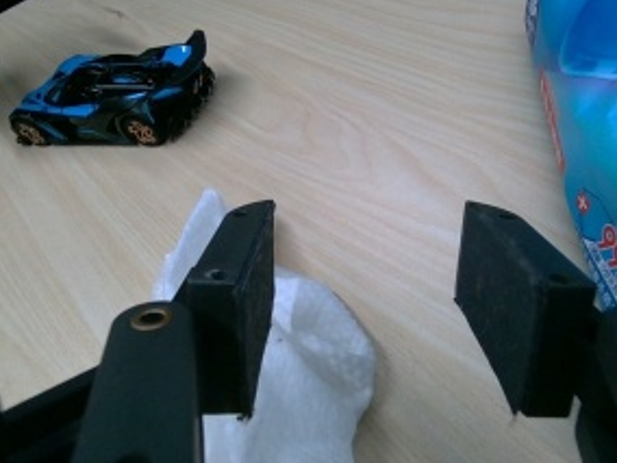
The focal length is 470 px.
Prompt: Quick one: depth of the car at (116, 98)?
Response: Somewhere near 26.7 cm.

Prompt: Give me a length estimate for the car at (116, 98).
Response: It's about 12.8 cm long.

